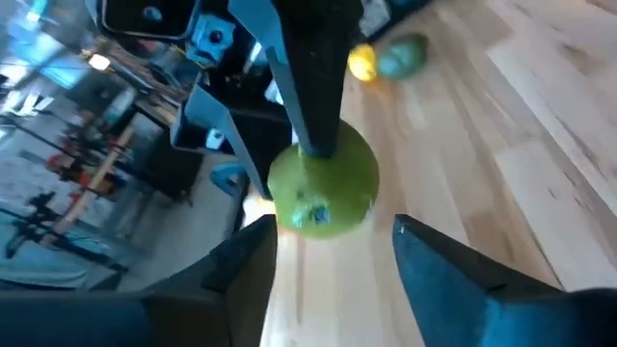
quick depth q: does the dull green fruit seen at 322,188 need to go farther from the cam or closer to the cam to get to the lemon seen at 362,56? farther
Which sideways direction should the gripper take to stay clear of the lemon? left
Is the dull green fruit seen at 322,188 within 1 in of the line the gripper points along? Write 1 for yes and 0 for no. 1
